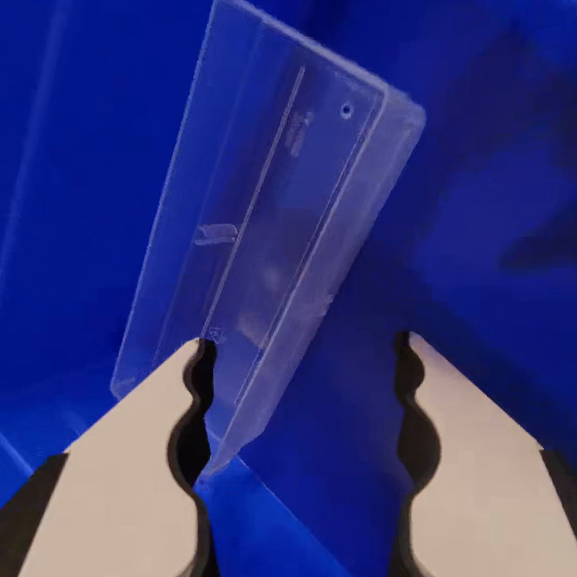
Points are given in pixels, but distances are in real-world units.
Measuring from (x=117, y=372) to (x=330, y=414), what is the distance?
86 mm

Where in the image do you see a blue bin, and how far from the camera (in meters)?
(92, 123), 0.153 meters

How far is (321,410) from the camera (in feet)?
0.644

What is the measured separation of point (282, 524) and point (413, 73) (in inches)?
6.86

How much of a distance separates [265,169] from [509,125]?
0.239 feet

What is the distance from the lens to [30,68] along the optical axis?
5.26 inches

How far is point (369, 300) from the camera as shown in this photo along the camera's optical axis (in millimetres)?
178

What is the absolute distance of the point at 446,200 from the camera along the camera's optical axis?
15.9 centimetres

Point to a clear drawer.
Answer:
(273, 201)

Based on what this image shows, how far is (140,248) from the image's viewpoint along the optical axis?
0.195m

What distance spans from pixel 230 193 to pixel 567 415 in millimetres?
129

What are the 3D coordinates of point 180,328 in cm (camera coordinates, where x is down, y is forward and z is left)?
(1.8, 19.9, 4.2)

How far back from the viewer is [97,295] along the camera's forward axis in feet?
0.655

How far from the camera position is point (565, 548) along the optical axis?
2.60 inches

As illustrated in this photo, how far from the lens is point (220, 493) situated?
206 millimetres

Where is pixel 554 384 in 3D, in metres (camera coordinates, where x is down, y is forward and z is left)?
(0.030, 0.148, -0.081)
